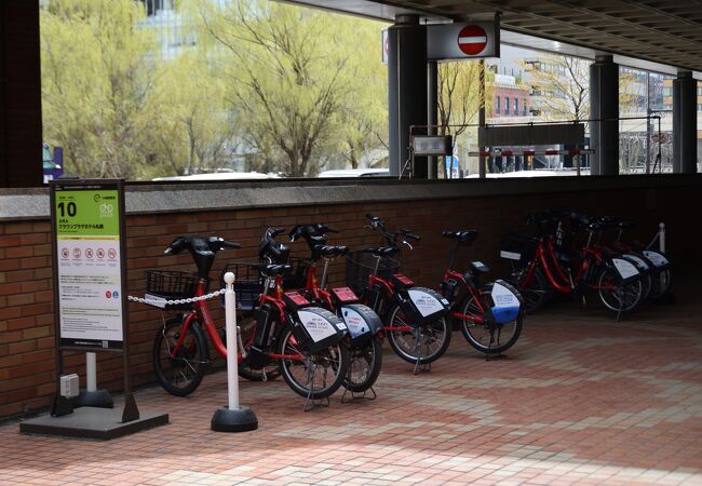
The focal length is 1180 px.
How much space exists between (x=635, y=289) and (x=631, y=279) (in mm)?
341

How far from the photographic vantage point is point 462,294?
1135 centimetres

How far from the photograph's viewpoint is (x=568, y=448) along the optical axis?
716 centimetres

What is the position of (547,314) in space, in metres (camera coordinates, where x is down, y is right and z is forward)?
(0.88, 2.41, 14.47)

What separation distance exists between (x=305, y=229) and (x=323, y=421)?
240 centimetres

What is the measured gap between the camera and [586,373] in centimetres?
1005

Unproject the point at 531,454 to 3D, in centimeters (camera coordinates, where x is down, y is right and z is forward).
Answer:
(126, 108, 704)

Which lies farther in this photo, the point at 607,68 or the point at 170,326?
the point at 607,68

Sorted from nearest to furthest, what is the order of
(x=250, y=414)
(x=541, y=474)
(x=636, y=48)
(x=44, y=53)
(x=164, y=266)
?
(x=541, y=474) < (x=250, y=414) < (x=164, y=266) < (x=636, y=48) < (x=44, y=53)

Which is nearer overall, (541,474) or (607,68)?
(541,474)

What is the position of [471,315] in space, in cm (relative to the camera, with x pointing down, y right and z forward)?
(68, 112, 1092)

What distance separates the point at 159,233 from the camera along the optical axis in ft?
32.0

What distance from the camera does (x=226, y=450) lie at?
728 centimetres

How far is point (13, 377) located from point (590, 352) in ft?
18.1

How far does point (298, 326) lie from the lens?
8.47 m

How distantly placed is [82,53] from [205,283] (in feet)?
131

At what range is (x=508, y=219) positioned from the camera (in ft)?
51.4

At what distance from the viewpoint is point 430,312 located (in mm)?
9992

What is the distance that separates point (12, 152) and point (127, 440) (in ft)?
27.1

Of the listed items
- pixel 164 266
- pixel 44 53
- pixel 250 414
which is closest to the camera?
pixel 250 414

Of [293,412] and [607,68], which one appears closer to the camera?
[293,412]

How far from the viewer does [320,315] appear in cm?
838

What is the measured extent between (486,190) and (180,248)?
22.8 ft
